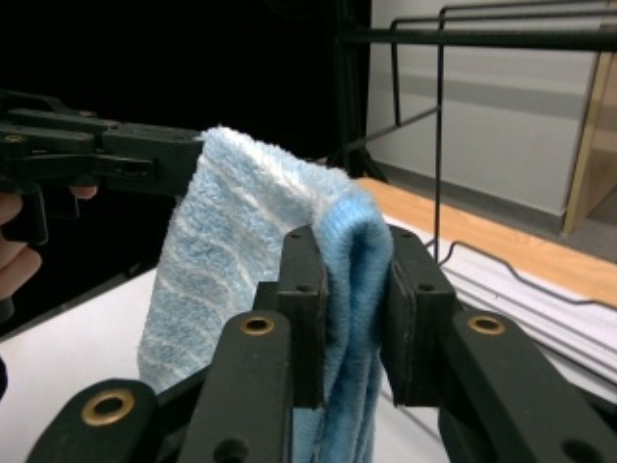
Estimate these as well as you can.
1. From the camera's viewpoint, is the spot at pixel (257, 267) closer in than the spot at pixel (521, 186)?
Yes.
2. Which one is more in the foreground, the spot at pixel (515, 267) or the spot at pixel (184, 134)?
The spot at pixel (184, 134).
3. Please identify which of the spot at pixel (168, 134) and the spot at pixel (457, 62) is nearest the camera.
The spot at pixel (168, 134).
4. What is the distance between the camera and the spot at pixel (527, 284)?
16.6 inches.
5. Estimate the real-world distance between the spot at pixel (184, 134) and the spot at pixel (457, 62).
59.3 inches.
